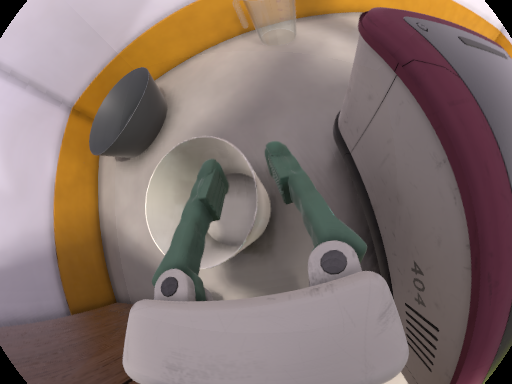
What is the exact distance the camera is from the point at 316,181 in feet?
0.922

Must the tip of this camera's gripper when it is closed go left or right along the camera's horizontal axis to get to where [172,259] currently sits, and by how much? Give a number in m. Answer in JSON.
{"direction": "left", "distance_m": 0.031}

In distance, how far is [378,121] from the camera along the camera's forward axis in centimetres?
10.8

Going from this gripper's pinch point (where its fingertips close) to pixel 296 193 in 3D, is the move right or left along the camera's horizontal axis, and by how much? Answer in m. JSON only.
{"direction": "right", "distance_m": 0.028}

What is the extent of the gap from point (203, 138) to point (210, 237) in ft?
0.580

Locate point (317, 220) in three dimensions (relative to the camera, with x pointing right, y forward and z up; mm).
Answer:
(26, 71, -12)

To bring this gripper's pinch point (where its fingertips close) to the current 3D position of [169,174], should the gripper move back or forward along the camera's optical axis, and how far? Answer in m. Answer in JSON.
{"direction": "forward", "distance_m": 0.094}

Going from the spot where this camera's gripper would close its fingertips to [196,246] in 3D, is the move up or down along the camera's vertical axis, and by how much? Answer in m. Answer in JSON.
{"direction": "down", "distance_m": 0.047}

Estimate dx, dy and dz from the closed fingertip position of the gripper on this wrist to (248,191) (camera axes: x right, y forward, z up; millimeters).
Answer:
(-5, 170, -18)

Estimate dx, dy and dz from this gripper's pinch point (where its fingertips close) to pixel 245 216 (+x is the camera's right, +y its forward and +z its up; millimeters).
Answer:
(-10, 164, -59)

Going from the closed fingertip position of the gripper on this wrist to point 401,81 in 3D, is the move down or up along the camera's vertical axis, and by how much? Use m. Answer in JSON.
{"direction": "up", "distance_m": 0.044}

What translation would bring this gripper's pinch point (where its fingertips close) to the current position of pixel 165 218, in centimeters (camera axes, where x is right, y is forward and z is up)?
(-11.9, 9.4, -5.5)

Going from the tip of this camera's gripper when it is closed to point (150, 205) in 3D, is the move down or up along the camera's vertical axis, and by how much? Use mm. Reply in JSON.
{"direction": "down", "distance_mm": 36}

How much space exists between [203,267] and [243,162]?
13.6 centimetres

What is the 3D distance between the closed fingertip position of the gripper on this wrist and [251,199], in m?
0.169

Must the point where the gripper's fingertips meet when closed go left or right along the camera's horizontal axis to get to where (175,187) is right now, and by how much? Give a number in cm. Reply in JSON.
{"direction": "left", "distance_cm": 11.2}

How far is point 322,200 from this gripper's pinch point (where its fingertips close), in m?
0.071

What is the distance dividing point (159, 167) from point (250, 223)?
0.547 ft

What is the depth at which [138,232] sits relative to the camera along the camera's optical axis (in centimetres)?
35.6

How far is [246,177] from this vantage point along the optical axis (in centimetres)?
30.9
